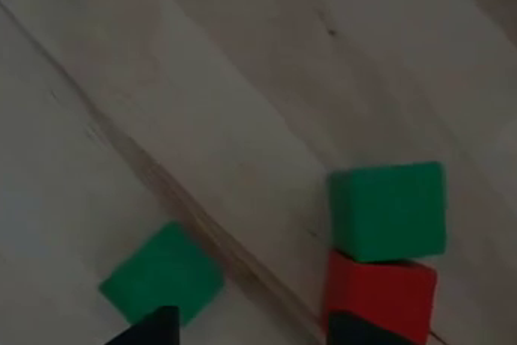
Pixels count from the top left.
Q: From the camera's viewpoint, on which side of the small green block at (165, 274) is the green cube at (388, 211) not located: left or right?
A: Left.
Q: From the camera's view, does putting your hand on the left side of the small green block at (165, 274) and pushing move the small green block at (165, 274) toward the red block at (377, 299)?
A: Yes.
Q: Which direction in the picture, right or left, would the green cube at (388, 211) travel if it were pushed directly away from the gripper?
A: Right.
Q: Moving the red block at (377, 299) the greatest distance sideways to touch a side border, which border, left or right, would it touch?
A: Left.
